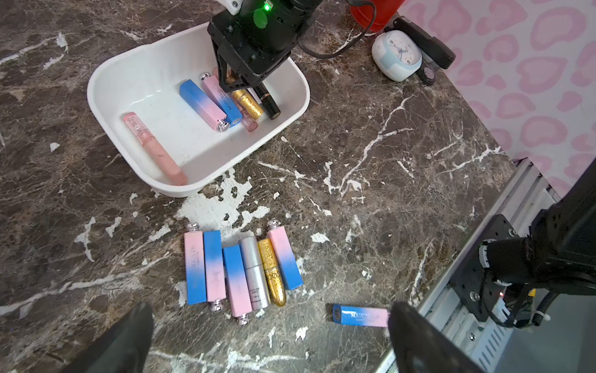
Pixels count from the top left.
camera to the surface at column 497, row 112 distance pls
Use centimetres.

The distance from the camera to the surface at column 497, row 112 is 64.4 cm.

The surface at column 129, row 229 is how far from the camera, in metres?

The surface at column 129, row 229 sits 0.264 m from the camera.

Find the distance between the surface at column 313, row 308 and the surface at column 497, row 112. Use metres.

In the real scene, the surface at column 313, row 308 and the surface at column 497, row 112 are separated by 0.633 m, point to point.

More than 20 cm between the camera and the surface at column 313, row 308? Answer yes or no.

yes

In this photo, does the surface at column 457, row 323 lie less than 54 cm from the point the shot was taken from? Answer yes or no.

yes

